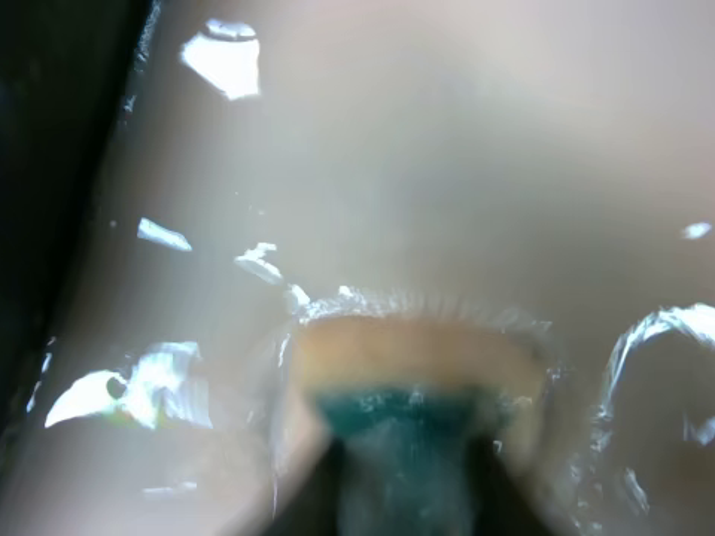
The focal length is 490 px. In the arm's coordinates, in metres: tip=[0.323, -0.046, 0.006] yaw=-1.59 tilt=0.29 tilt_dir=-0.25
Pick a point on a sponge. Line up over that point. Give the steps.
Sponge: at (410, 410)
Where the gripper would land: (407, 439)
Offset right in the picture: about 0.001 m
Offset up in the picture: about 0.005 m
Picture right, in the arm's axes = (cos(yaw), sin(yaw)) = (cos(-1.59), sin(-1.59)) = (-0.019, -1.000)
Picture up, in the arm's axes = (-sin(yaw), cos(yaw)) = (1.000, -0.019)
Move = offset right * picture right + offset up * picture up = 0.001 * (-0.019, -1.000) + 0.005 * (1.000, -0.019) = (0.005, -0.001) m
New position = tip + move = (0.323, -0.046) + (0.005, -0.001) = (0.328, -0.047) m
Distance to move = sqrt(0.005^2 + (-0.001)^2) = 0.005 m
Lined up before the move (within 0.02 m)? 0.005 < 0.02, so yes
